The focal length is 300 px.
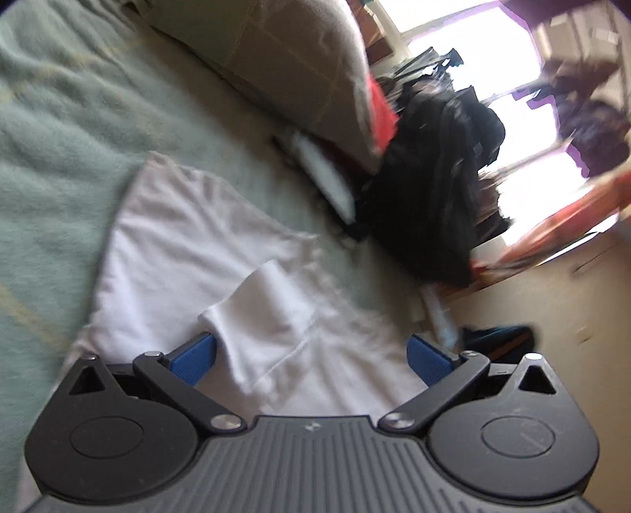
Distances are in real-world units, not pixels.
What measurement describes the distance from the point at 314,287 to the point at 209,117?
193mm

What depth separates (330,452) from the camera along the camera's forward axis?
0.163 ft

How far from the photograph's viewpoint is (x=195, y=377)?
108 millimetres

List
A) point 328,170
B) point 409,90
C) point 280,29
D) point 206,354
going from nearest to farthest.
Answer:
point 206,354, point 280,29, point 328,170, point 409,90

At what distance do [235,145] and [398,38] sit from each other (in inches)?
86.18

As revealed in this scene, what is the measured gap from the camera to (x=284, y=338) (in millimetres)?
157

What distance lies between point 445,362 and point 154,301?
5.10 inches

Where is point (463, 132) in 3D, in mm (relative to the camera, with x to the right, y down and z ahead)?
(317, -279, 510)

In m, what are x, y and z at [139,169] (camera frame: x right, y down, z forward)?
(-0.106, -0.060, 0.152)

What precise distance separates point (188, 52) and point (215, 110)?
3.99 inches

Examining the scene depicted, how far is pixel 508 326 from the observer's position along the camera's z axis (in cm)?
117.7

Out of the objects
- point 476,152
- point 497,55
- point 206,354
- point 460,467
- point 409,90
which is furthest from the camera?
point 497,55

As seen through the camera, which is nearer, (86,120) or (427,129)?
(86,120)

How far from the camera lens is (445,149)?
0.468 m

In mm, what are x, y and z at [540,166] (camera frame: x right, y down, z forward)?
(2398, -1049, 2267)

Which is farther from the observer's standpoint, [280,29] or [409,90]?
[409,90]

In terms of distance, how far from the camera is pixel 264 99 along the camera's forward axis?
13.31 inches

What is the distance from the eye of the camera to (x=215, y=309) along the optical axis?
5.69 inches

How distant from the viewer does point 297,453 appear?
49mm

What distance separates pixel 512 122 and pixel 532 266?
1.422 metres

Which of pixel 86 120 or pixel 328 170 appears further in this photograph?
pixel 328 170

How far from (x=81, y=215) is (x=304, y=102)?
33.1 cm

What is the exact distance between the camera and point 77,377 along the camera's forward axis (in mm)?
64
